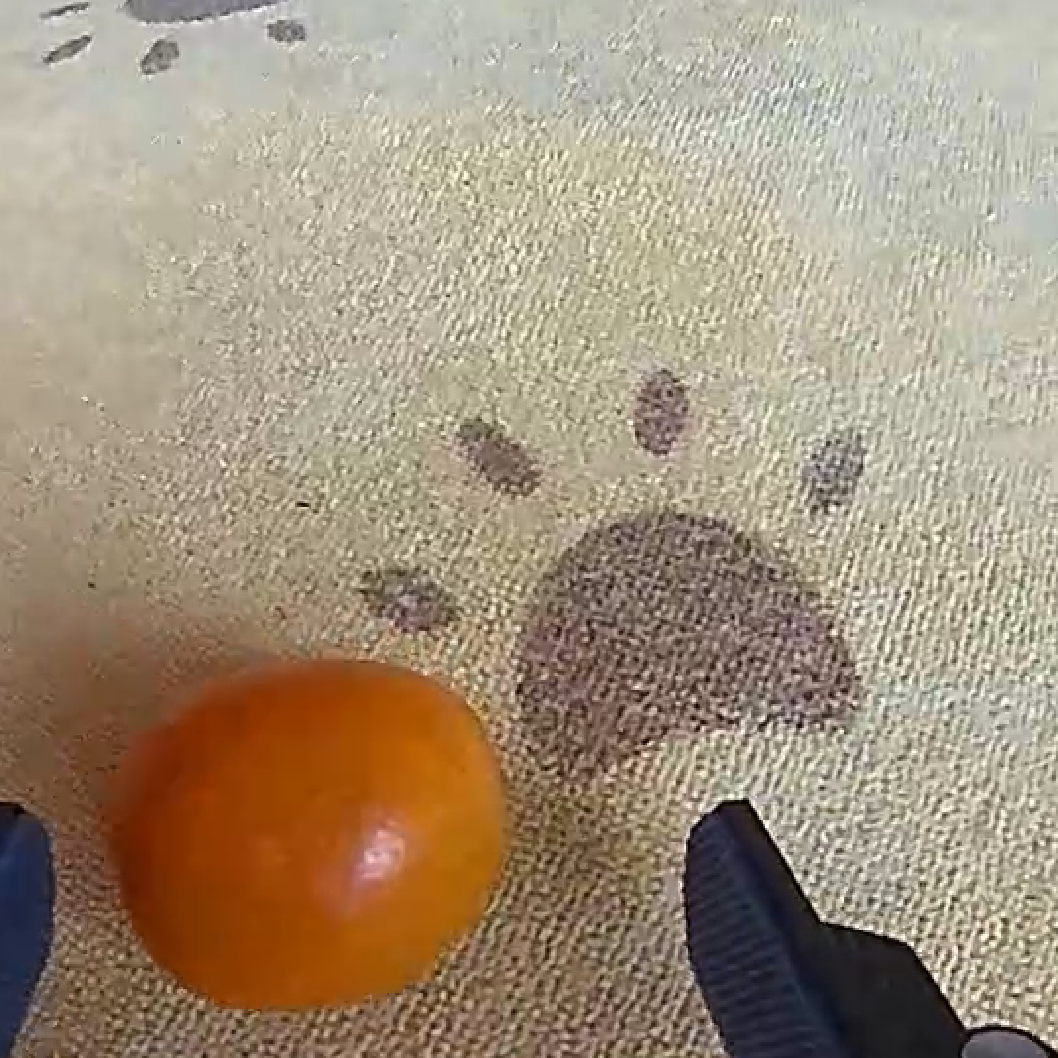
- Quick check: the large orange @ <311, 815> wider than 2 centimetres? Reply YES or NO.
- YES.
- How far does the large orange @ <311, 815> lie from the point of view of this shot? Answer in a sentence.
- Looking through the camera, the large orange @ <311, 815> is about 11.3 centimetres away.
